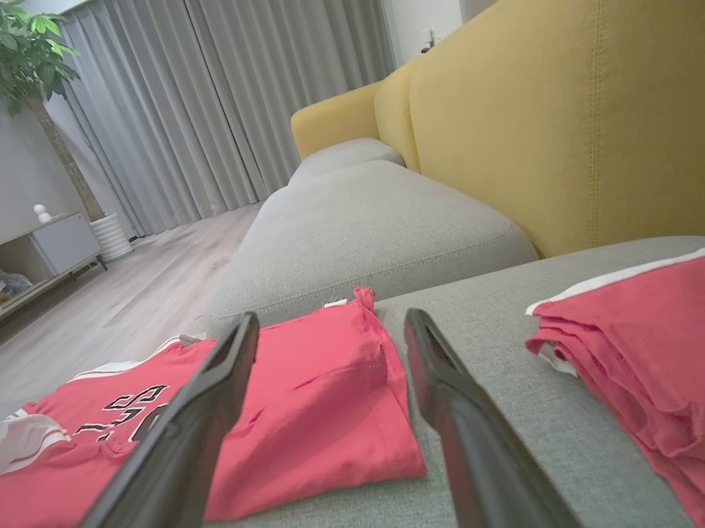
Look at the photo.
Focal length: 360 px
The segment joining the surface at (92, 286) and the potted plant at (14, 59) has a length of 1.7 metres.
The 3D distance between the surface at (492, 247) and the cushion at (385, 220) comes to 0.2 metres.
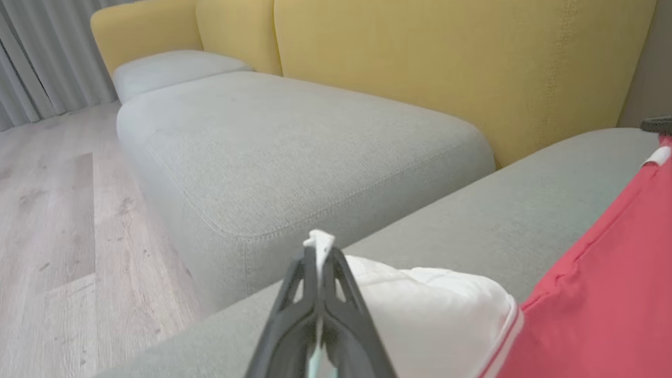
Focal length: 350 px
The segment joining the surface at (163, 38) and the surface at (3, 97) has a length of 1.5 metres.
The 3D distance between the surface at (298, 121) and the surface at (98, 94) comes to 3.0 metres.
